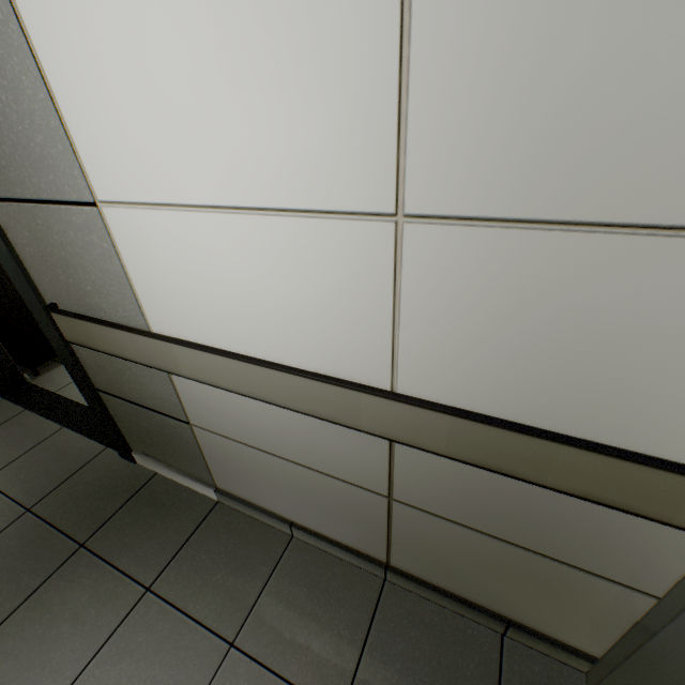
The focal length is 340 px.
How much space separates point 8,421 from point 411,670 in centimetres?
319

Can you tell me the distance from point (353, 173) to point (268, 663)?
69.9 inches

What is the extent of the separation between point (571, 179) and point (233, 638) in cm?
193

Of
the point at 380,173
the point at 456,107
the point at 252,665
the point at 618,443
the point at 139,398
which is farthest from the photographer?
the point at 139,398

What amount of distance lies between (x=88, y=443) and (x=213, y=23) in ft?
8.69

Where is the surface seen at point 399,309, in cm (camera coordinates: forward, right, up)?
(84, 14, 8)

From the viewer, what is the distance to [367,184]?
2.34ft

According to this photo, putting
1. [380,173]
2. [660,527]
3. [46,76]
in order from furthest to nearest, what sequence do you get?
[46,76], [660,527], [380,173]

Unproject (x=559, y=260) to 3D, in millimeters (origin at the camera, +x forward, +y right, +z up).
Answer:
(639, 404, 153)

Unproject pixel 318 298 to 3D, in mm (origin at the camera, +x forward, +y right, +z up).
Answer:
(923, -65, 120)

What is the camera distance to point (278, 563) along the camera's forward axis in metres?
1.67

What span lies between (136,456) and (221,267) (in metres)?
1.76

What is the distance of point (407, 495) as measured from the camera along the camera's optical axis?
1.21m

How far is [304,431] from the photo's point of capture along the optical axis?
1.28 meters

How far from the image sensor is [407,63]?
1.91 ft

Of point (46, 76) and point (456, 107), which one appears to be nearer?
point (456, 107)

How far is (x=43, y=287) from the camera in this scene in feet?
5.13

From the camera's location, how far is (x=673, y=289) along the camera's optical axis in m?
0.59

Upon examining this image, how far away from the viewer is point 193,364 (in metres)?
1.27

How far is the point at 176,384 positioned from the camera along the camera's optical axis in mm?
1504

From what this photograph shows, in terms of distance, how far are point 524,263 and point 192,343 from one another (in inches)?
42.0

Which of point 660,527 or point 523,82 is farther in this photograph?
point 660,527

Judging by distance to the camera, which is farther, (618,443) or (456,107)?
(618,443)
